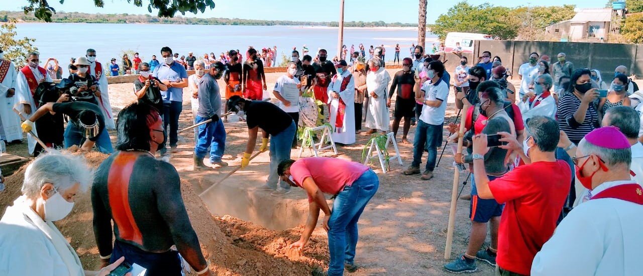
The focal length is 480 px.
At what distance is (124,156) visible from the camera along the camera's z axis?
9.05 ft

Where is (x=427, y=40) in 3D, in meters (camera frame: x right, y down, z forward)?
(16.43, -15.07, 74.75)

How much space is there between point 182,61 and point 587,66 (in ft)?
58.6

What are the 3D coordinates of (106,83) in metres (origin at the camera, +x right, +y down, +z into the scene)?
(-4.58, -1.15, 10.23)

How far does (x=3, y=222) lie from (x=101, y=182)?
76 cm

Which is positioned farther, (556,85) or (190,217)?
(556,85)

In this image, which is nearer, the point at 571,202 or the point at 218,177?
the point at 571,202

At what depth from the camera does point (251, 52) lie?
1055cm

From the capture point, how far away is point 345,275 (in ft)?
14.7

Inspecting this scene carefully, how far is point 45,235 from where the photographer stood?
2090mm

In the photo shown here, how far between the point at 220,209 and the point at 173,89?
280 cm

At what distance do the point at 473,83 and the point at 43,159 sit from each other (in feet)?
17.7

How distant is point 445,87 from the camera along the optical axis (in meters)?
7.23

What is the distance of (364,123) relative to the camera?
1142 cm

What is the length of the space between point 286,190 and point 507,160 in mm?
3095

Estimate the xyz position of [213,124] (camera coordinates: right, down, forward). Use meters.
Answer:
(-1.73, -0.21, 7.69)

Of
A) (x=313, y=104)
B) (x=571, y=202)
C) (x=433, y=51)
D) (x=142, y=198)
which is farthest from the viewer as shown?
(x=433, y=51)

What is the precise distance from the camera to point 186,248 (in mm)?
2787

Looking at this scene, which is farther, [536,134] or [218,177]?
[218,177]

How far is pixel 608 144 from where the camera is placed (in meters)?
2.47

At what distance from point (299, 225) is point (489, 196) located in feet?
9.83

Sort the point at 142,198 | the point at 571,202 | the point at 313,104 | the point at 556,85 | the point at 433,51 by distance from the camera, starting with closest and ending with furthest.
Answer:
the point at 142,198
the point at 571,202
the point at 313,104
the point at 556,85
the point at 433,51

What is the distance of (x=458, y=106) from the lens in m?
7.02
